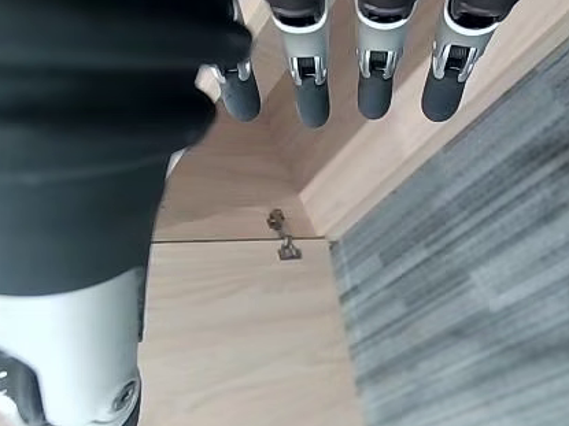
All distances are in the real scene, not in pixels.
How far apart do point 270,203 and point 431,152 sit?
0.303 meters

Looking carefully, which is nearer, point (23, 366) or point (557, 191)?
point (23, 366)

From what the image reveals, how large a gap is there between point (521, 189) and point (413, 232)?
0.640ft

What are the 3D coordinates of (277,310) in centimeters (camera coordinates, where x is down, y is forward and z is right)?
(16.8, 74.7, -1.1)

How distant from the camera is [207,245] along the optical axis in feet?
2.255

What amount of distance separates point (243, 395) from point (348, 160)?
0.449 m

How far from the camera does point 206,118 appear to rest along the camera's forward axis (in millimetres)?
62

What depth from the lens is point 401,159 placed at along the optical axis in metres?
0.746

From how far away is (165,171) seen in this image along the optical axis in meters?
0.063

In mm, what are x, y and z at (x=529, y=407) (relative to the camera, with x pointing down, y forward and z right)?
(298, 657, 376)

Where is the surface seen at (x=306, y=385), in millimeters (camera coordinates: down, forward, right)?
(296, 742, 38)

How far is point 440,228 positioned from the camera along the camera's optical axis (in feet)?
2.469

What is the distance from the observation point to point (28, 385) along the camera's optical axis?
0.184ft

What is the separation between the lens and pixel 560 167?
2.052ft

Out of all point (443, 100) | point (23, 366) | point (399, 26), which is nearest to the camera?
point (23, 366)

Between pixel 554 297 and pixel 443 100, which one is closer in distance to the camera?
pixel 443 100

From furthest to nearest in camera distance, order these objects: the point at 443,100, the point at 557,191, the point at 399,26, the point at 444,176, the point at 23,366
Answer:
1. the point at 444,176
2. the point at 557,191
3. the point at 443,100
4. the point at 399,26
5. the point at 23,366

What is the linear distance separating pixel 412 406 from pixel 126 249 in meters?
0.855

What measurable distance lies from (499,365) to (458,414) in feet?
0.398

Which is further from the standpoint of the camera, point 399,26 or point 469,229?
point 469,229

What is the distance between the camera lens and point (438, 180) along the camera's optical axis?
75.5 cm

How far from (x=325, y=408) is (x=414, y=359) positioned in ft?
0.606

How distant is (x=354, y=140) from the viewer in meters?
0.809
